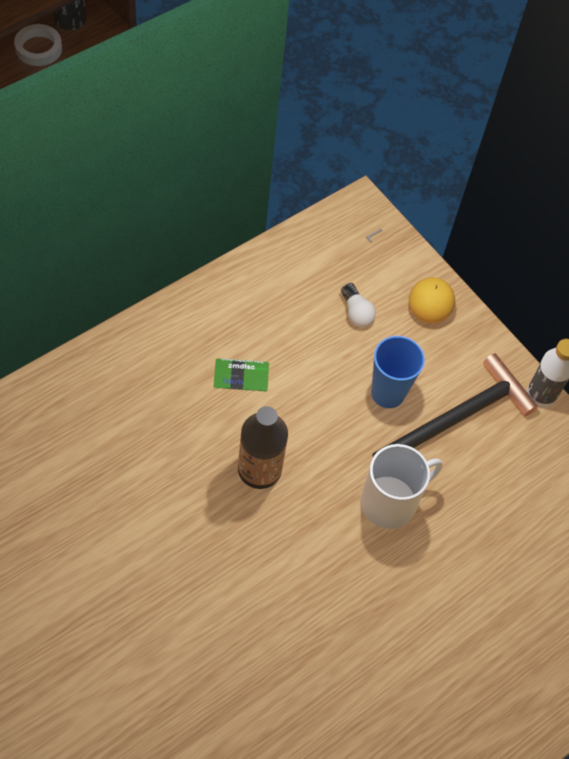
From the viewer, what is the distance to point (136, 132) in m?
2.06

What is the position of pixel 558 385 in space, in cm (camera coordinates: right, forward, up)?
(42.2, 184.2, -1.0)

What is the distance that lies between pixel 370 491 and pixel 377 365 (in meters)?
0.20

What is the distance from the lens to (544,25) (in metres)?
2.01

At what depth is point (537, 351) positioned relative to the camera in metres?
2.55

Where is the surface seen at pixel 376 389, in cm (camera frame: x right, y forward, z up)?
(14.3, 184.9, -1.5)

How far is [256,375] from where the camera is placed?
189.8 cm

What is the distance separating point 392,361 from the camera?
186.9cm

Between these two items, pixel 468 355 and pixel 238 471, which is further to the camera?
pixel 468 355

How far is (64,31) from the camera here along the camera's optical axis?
277.3 centimetres

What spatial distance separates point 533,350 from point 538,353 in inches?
0.62

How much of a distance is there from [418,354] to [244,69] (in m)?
0.65

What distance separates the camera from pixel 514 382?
1.90 m

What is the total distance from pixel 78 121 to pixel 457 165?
4.065ft

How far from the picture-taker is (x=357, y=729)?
5.390 ft

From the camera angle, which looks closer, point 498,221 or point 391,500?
point 391,500

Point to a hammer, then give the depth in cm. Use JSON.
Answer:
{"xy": [473, 405], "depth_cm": 187.3}

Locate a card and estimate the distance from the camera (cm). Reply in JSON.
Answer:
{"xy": [241, 374], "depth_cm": 189.6}

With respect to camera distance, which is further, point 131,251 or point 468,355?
point 131,251
